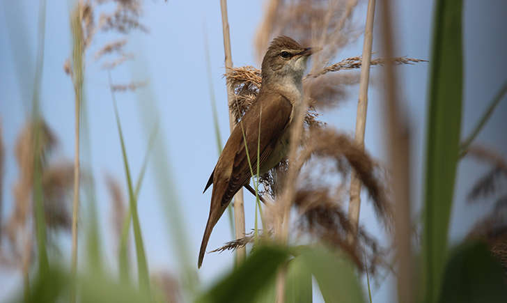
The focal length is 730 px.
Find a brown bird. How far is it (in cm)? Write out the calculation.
Position in the image: (258, 120)
Endpoints: (197, 264), (299, 47)
Apparent size = √((299 − 197)² + (264 − 47)²) = 240 px
Actual size ≈ 18.0 cm
Distance from the camera = focal length × actual size ÷ apparent size = 730 × 18.0 ÷ 240 = 54.8 cm
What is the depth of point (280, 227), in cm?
32.6
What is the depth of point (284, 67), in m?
0.581
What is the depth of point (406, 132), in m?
0.241
